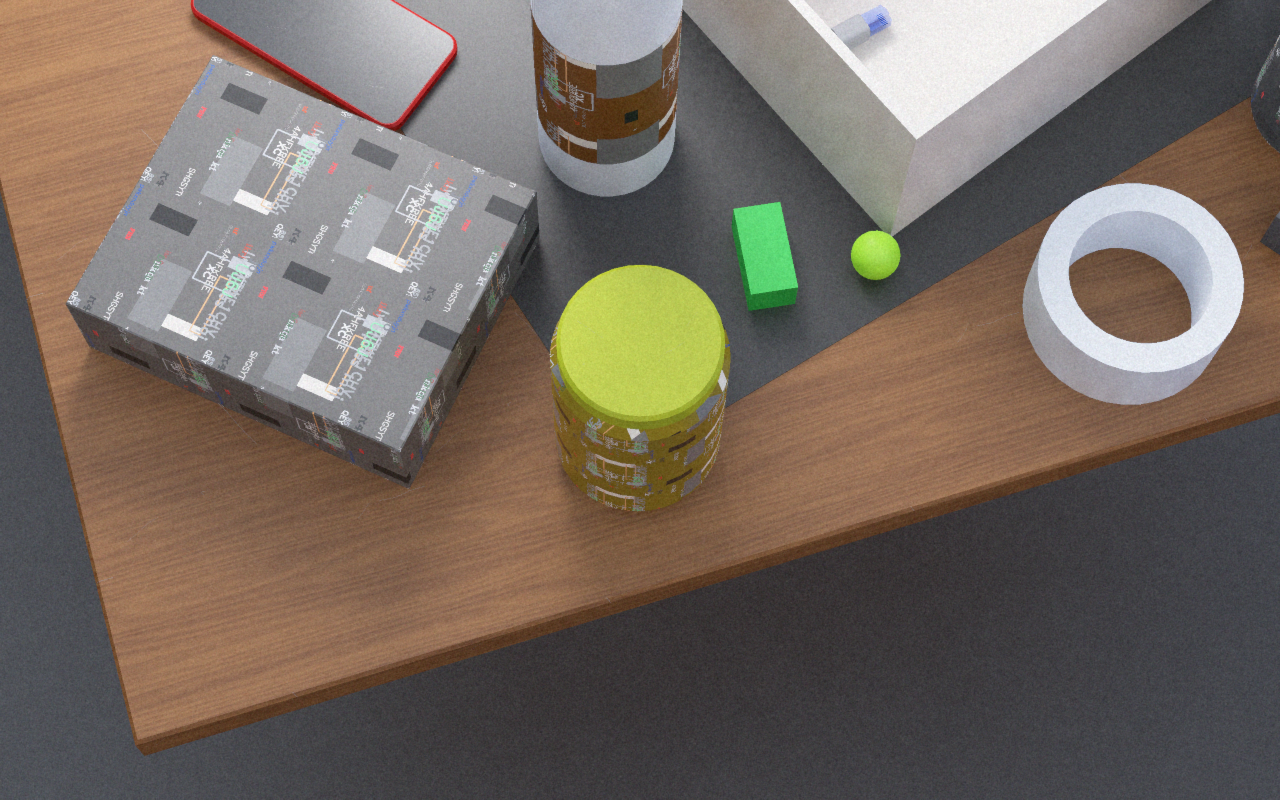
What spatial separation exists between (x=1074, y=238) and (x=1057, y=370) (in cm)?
7.2

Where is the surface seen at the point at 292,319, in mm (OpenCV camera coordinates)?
(-178, -41, 1202)

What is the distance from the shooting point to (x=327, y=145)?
1.24 meters

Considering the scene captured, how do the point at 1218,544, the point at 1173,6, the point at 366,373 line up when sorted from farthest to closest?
the point at 1218,544 > the point at 1173,6 > the point at 366,373

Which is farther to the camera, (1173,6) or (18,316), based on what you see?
(18,316)

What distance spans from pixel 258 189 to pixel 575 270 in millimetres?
177

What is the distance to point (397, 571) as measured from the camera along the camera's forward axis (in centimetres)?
121.9

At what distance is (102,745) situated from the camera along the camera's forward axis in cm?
183.9

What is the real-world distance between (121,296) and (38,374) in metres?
0.78

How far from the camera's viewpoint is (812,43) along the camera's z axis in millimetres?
1211

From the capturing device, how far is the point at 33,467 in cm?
191.9

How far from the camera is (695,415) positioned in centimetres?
112.4

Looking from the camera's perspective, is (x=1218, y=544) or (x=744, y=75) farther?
(x=1218, y=544)

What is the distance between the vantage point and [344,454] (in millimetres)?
1228

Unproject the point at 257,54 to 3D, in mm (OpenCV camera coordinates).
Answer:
(-215, -194, 1319)

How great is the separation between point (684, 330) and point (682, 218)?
183 millimetres

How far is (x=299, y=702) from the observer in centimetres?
120.9

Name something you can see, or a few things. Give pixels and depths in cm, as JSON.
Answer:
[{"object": "plug", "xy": [862, 26], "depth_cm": 131.5}, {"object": "ball", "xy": [875, 255], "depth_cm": 125.7}]
